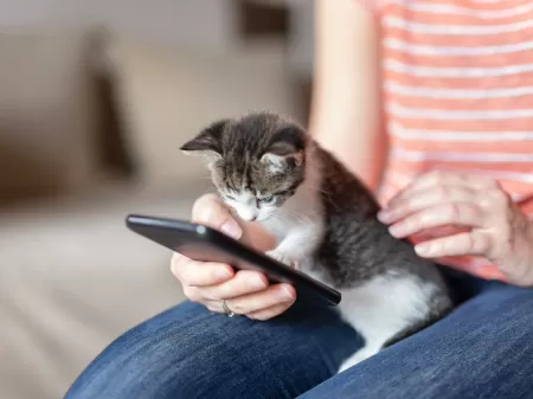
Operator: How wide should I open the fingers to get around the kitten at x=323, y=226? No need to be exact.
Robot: Just about 0.08 m.
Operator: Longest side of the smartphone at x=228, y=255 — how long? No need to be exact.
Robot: It measures roughly 0.13 m.
